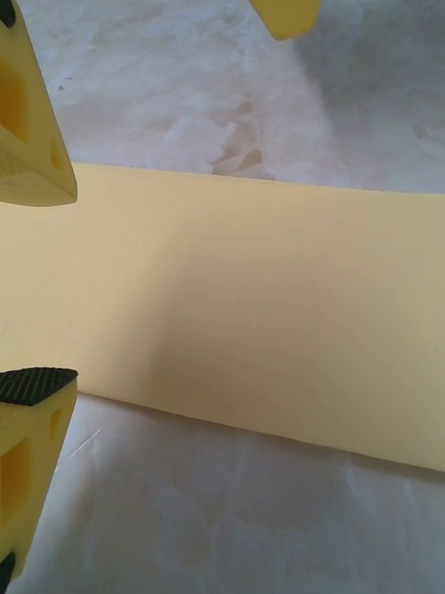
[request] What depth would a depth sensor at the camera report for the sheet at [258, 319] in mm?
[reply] 126
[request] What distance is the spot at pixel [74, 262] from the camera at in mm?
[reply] 145
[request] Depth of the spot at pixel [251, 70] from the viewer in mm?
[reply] 206
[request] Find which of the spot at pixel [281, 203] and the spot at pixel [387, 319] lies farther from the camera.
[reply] spot at pixel [281, 203]
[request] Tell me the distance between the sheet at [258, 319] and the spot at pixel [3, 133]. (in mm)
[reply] 85
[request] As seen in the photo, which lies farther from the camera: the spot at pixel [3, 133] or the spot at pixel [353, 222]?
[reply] spot at pixel [353, 222]
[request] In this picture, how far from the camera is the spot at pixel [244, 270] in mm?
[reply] 137
